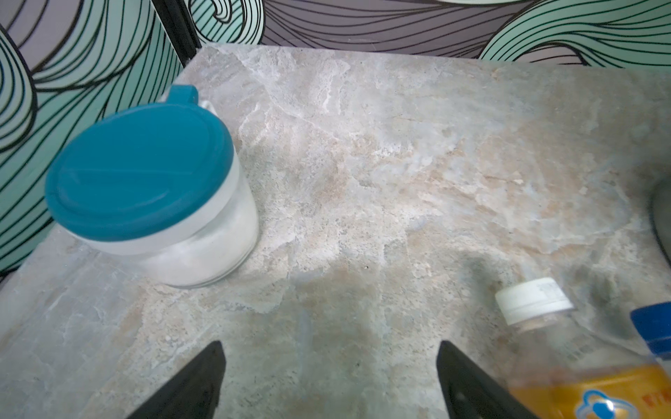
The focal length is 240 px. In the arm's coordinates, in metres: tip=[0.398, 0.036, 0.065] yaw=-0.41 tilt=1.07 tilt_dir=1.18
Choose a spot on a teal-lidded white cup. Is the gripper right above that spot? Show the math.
Teal-lidded white cup: at (145, 174)
Spot straight below the gripper: (331, 365)
Offset right in the picture ≈ -0.086 m
Offset up in the picture ≈ 0.068 m
Picture right, in the arm's axes = (cos(yaw), sin(yaw)) = (cos(-0.41), sin(-0.41)) = (0.917, -0.399)
Picture up, in the arm's axes = (-sin(yaw), cos(yaw)) = (0.399, 0.917)
Move = offset right × picture right + offset up × picture up = -0.086 × (0.917, -0.399) + 0.068 × (0.399, 0.917) = (-0.052, 0.097) m
Goal = tip + move = (0.398, 0.036) + (-0.052, 0.097) = (0.346, 0.133) m
Distance to move = √((-0.052)² + 0.097²) = 0.110 m
Lined up (within 0.02 m)? 0.110 ≥ 0.02, so no
